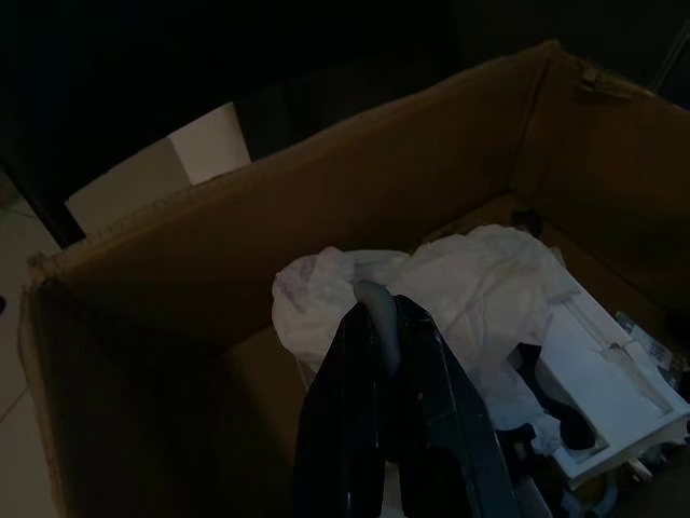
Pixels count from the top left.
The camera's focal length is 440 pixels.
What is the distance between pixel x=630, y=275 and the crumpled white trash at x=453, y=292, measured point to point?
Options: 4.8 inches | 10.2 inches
10.2 inches

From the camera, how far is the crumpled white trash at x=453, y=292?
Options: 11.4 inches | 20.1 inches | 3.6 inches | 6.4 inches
11.4 inches

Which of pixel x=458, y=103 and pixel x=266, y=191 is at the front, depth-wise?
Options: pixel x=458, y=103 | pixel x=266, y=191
pixel x=266, y=191

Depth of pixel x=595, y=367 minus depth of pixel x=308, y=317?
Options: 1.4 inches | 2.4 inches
2.4 inches

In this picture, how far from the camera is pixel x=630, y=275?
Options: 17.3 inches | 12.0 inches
17.3 inches

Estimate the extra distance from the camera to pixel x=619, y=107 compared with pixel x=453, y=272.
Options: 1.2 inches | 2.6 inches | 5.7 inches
2.6 inches

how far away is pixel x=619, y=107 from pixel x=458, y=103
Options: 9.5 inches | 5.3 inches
5.3 inches

